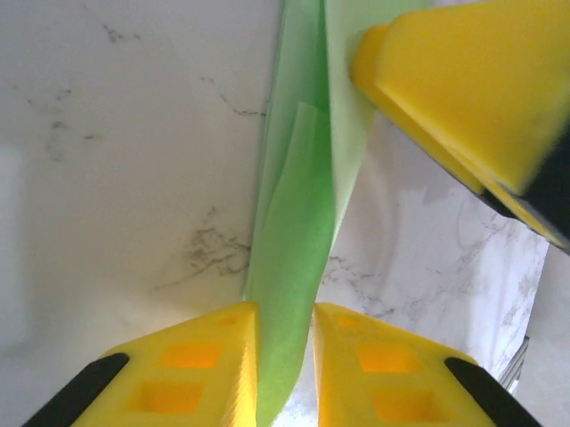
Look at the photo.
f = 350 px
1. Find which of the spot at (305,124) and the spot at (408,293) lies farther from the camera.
spot at (408,293)
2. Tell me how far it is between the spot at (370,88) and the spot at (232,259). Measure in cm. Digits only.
6.0
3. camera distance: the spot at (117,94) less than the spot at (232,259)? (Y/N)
Y
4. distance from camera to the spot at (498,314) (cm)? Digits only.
35.3
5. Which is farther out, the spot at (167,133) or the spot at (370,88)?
spot at (370,88)
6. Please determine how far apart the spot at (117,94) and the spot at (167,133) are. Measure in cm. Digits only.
1.2
